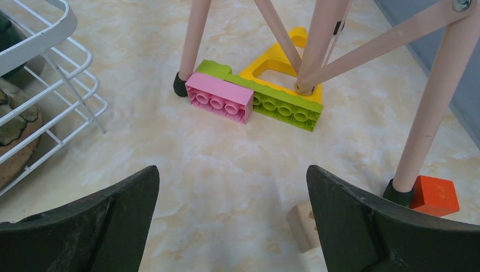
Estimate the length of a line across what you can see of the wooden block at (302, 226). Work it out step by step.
True size ≈ 3.2 cm
Edge pixels: (297, 204), (308, 250)
Size in the image = √((308 − 297)² + (250 − 204)²) = 47 px
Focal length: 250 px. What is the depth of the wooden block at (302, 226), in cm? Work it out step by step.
Distance = focal length × true size ÷ size in the image = 250 × 3.2 ÷ 47 = 17.0 cm
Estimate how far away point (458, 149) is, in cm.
23.3
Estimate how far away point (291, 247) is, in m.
0.189
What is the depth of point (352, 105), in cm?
26.0
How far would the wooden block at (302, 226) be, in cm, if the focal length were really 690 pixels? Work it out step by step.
Distance = focal length × true size ÷ size in the image = 690 × 3.2 ÷ 47 = 47.0 cm
